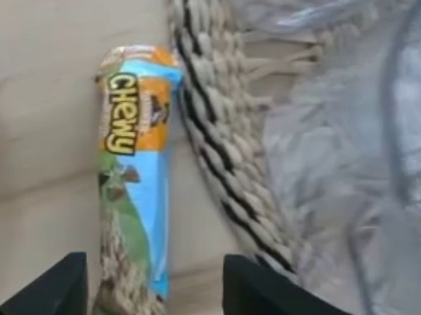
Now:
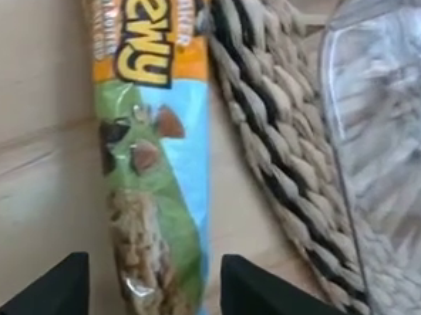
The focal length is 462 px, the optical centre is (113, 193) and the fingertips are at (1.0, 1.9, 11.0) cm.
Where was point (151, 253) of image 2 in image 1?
[114, 241]
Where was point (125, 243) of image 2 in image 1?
[102, 234]
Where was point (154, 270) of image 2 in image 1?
[114, 250]
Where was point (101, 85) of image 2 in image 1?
[100, 153]
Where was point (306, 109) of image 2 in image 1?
[256, 161]
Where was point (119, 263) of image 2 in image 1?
[101, 245]
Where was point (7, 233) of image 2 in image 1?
[57, 223]
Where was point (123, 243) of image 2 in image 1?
[102, 234]
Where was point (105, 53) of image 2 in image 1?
[102, 136]
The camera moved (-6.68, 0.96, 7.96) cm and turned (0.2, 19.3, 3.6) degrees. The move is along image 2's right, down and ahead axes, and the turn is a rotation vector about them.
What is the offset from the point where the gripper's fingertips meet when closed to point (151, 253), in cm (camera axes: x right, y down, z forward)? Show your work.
Match in image 1: (114, 241)
Lens distortion: small
Corrected for the turn = (114, 241) rotated by (-0.2, -19.3, -3.6) degrees = (-44, 250)
Shift in x = -44 - 151 = -195 px
Pixels from centre = -44 - 113 = -157 px
Depth = (focal length * move right - pixels from centre * move ahead) / shift = (462 * (-6.68) - (-157) * 7.96) / (-195) = (-3086.16 - (-1249.72)) / (-195) = -1836.44 / (-195) = 9.4 cm
Right of the camera = (x - centre x) * depth / focal length = (151 - 113) * 9.4 / 462 = 0.8 cm
Down from the camera = (y - centre y) * depth / focal length = (253 - 193) * 9.4 / 462 = 1.2 cm
From the fingertips = (right, down, depth) - fingertips = (0.8, 1.2, 9.4) - (1.0, 1.9, 11.0) = (-0.2, -0.7, -1.6) cm
Between the fingers? maybe
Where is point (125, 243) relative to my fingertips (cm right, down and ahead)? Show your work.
Match in image 1: (102, 234)
Lens distortion: small
Corrected for the turn = (102, 234) rotated by (-0.2, -19.3, -3.6) degrees = (-58, 244)
Shift in x = -58 - 125 = -183 px
Pixels from centre = -58 - 113 = -171 px
Depth = (focal length * move right - pixels from centre * move ahead) / shift = (462 * (-6.68) - (-171) * 7.96) / (-183) = (-3086.16 - (-1361.16)) / (-183) = -1725 / (-183) = 9.4 cm
Right of the camera = (x - centre x) * depth / focal length = (125 - 113) * 9.4 / 462 = 0.2 cm
Down from the camera = (y - centre y) * depth / focal length = (243 - 193) * 9.4 / 462 = 1.0 cm
From the fingertips = (right, down, depth) - fingertips = (0.2, 1.0, 9.4) - (1.0, 1.9, 11.0) = (-0.8, -0.9, -1.6) cm
Between the fingers? maybe
